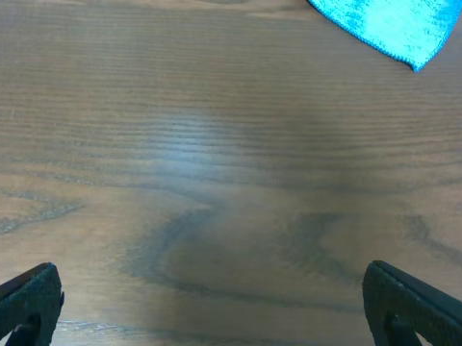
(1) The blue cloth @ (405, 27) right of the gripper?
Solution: Yes
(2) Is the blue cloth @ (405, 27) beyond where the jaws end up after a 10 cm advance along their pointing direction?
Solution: Yes
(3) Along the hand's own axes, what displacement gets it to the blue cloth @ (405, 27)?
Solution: Right by 17.7 cm, up by 7.4 cm, forward by 23.6 cm
